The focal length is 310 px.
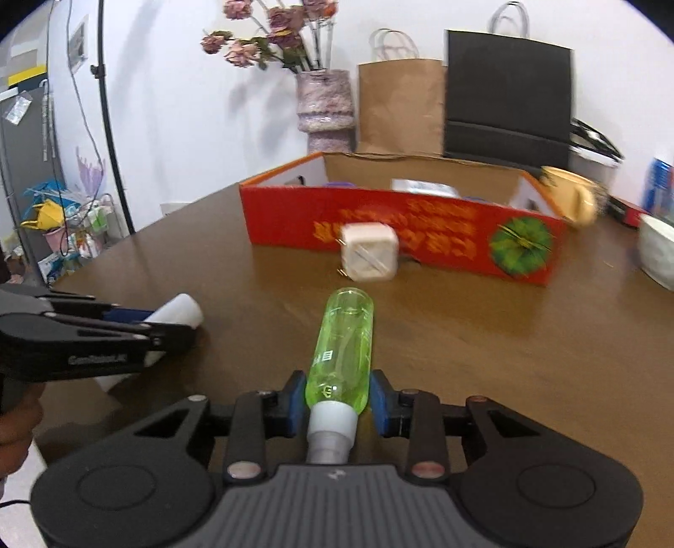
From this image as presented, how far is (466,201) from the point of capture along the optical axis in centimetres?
23.4

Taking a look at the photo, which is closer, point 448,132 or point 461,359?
point 461,359

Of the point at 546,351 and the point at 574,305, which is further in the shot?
the point at 574,305

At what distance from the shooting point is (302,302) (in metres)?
0.25

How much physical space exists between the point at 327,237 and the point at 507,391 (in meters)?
0.21

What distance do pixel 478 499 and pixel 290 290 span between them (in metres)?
0.23

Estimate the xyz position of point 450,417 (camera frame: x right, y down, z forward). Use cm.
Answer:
(3.4, 3.5, 8.8)

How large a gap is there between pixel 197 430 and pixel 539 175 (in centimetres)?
62.3

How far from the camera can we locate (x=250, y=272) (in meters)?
0.29

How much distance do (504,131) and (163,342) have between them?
0.60 m

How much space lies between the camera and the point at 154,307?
0.26m

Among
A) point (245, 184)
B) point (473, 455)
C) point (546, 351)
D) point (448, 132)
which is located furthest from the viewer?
point (448, 132)

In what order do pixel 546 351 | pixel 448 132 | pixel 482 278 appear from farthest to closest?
pixel 448 132
pixel 482 278
pixel 546 351

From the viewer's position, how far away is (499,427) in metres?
0.08

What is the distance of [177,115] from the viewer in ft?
2.90

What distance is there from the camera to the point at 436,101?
0.51 m

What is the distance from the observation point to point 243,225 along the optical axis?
40.6 centimetres

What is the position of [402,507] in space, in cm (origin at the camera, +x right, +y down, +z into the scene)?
(1.1, 3.5, 4.5)

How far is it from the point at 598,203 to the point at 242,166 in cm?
96.7

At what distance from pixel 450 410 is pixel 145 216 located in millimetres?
1625

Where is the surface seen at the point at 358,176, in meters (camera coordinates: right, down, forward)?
(0.032, -0.204, 0.474)

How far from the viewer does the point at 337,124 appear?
0.60 meters

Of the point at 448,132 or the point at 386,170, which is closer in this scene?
the point at 386,170
